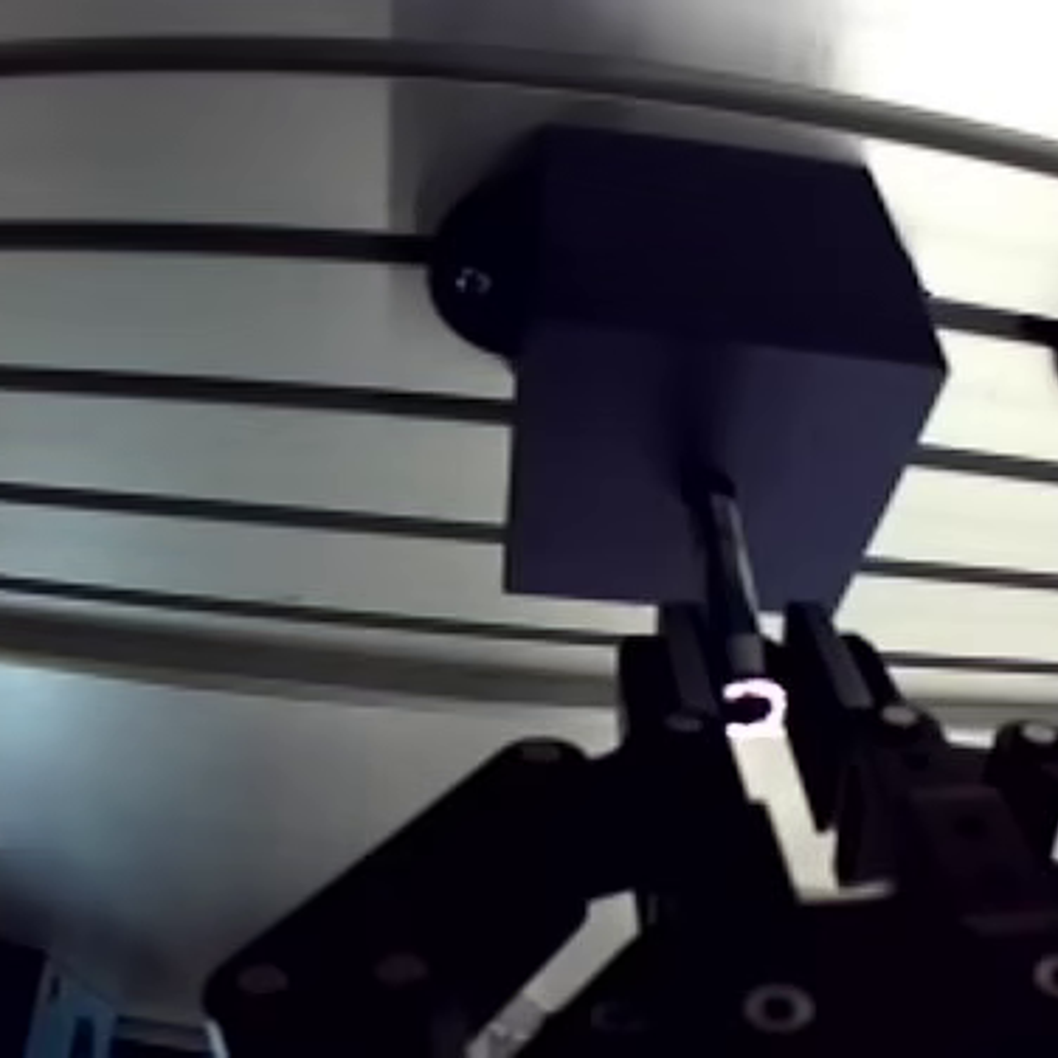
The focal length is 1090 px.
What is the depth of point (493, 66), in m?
0.216
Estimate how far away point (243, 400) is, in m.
0.286
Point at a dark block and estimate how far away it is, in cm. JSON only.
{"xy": [679, 274], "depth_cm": 19.0}
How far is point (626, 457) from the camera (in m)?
0.199
